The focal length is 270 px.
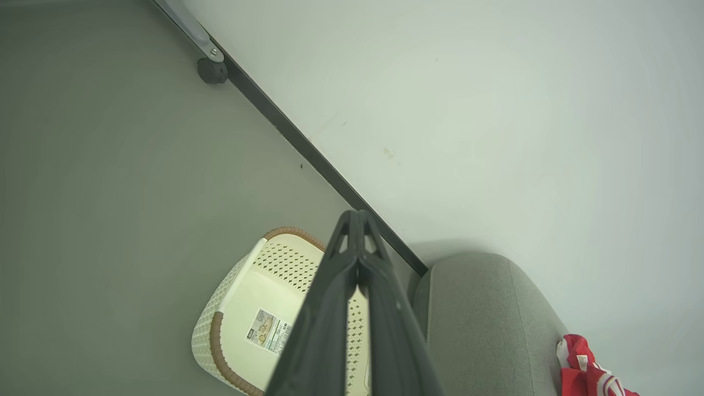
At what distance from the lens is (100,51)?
0.459 m

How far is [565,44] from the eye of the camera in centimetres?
45.0

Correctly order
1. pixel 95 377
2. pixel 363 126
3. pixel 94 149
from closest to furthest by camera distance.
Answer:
pixel 95 377
pixel 94 149
pixel 363 126

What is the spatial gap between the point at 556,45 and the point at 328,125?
48.4 cm

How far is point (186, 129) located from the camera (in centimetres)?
53.2

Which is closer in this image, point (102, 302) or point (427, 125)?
point (102, 302)

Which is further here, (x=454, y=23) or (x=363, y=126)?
(x=363, y=126)

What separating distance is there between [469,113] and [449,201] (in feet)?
0.779

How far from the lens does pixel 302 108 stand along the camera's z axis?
664mm

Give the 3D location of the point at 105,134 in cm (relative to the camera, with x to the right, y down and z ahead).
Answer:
(-41.2, -12.5, 42.2)

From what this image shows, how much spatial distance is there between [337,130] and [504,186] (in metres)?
0.434

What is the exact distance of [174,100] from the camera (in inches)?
21.02

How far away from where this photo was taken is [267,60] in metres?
0.611

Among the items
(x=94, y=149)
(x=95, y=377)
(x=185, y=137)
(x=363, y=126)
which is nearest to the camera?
(x=95, y=377)

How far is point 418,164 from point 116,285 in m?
0.633

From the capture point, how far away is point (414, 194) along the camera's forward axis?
734 millimetres

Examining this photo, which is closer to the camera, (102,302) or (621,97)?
(102,302)

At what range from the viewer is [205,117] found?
1.879 ft

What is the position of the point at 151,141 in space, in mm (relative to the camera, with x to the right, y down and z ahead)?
(-369, -125, 473)

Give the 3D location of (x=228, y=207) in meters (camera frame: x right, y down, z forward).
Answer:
(-0.253, -0.004, 0.536)

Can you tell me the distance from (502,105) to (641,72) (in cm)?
22.5

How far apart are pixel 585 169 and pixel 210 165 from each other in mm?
800

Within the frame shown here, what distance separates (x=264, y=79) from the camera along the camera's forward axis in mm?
641
